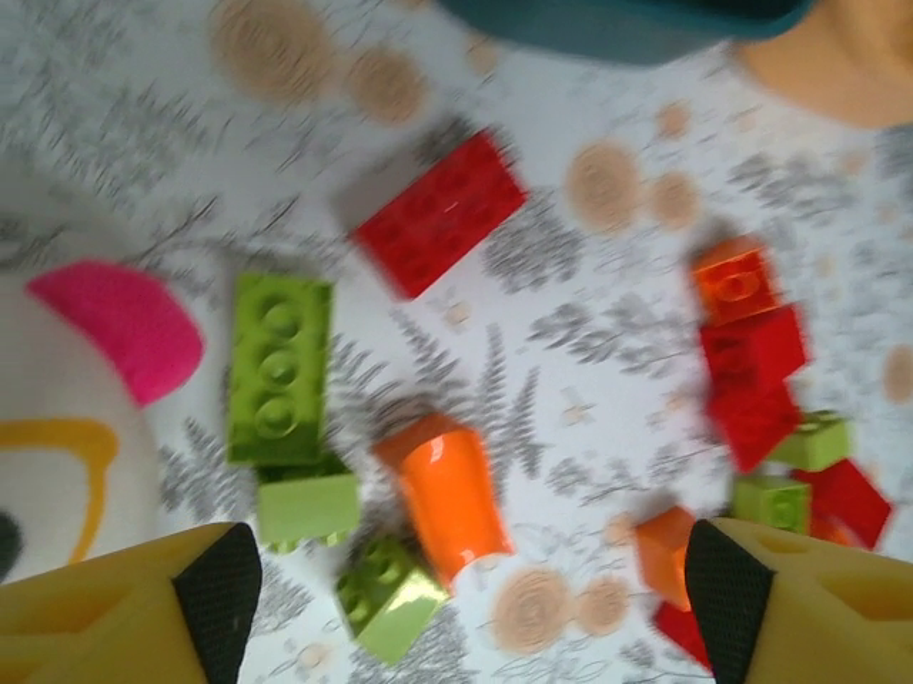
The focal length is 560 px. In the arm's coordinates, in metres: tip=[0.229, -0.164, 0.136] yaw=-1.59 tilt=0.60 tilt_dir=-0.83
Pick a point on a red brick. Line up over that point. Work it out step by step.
Red brick: pixel (440, 214)
Going straight down, the gripper lands at: (328, 428)
Error right in the picture ≈ 0.041 m
Error up in the picture ≈ 0.075 m
Picture right, in the arm's axes = (cos(yaw), sin(yaw)) = (cos(-1.59), sin(-1.59)) = (-0.019, -1.000)
Picture up, in the arm's axes = (-sin(yaw), cos(yaw)) = (1.000, -0.019)
Move = error right × picture right + error up × picture up = 0.041 × (-0.019, -1.000) + 0.075 × (1.000, -0.019) = (0.074, -0.042) m
Target = tip + move = (0.229, -0.164) + (0.074, -0.042) = (0.303, -0.206) m
Distance to move = √(0.074² + (-0.042)²) = 0.085 m
Lined up already (within 0.02 m)? 0.085 ≥ 0.02, so no
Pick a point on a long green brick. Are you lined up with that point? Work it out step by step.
Long green brick: pixel (278, 368)
Going straight down, the gripper lands at: (328, 428)
Error right in the picture ≈ -0.015 m
Error up in the picture ≈ 0.022 m
Picture right, in the arm's axes = (cos(yaw), sin(yaw)) = (cos(-1.59), sin(-1.59)) = (-0.019, -1.000)
Picture up, in the arm's axes = (-sin(yaw), cos(yaw)) = (1.000, -0.019)
Move = error right × picture right + error up × picture up = -0.015 × (-0.019, -1.000) + 0.022 × (1.000, -0.019) = (0.022, 0.015) m
Target = tip + move = (0.229, -0.164) + (0.022, 0.015) = (0.251, -0.149) m
Distance to move = √(0.022² + 0.015²) = 0.027 m
Lined up (within 0.02 m)? 0.027 ≥ 0.02, so no
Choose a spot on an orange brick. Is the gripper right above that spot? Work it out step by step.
Orange brick: pixel (454, 499)
Going straight down, the gripper lands at: (328, 428)
Error right in the picture ≈ 0.042 m
Error up in the picture ≈ -0.028 m
Picture right, in the arm's axes = (cos(yaw), sin(yaw)) = (cos(-1.59), sin(-1.59)) = (-0.019, -1.000)
Picture up, in the arm's axes = (-sin(yaw), cos(yaw)) = (1.000, -0.019)
Move = error right × picture right + error up × picture up = 0.042 × (-0.019, -1.000) + (-0.028) × (1.000, -0.019) = (-0.029, -0.041) m
Target = tip + move = (0.229, -0.164) + (-0.029, -0.041) = (0.200, -0.205) m
Distance to move = √((-0.029)² + (-0.041)²) = 0.050 m
Lined up (within 0.02 m)? 0.050 ≥ 0.02, so no
